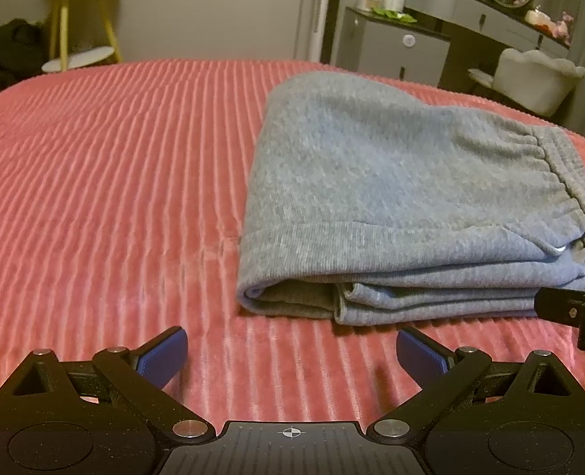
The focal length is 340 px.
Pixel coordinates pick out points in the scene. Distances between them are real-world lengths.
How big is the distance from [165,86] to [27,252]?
1.036 feet

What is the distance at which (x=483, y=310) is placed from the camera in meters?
0.189

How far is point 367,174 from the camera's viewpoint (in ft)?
0.722

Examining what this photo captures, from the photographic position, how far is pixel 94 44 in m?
1.464

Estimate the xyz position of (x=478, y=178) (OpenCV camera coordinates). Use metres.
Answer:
(0.147, -0.047, 0.243)

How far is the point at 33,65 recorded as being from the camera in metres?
1.213

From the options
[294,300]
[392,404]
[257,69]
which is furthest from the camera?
[257,69]

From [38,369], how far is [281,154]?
0.195 meters

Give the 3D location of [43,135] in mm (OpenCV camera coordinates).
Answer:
(-286, -120, 309)

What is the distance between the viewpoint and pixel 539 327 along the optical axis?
0.196 meters

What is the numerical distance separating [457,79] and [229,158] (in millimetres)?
1620

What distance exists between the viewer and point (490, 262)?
0.174 metres

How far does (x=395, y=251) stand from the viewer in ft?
0.544

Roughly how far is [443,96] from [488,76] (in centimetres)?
119.6

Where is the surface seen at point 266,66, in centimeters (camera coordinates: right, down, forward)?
(-4.1, -27.4, 50.6)

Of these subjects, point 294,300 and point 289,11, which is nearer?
point 294,300

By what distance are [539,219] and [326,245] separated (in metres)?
0.169

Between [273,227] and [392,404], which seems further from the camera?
[273,227]

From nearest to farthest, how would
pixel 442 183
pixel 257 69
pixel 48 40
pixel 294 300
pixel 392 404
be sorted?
pixel 392 404 < pixel 294 300 < pixel 442 183 < pixel 257 69 < pixel 48 40

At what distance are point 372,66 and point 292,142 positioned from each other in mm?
1357

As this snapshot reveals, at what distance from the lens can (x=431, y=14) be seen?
1.243 metres

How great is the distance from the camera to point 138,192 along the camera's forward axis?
9.85 inches

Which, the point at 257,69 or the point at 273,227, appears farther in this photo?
the point at 257,69
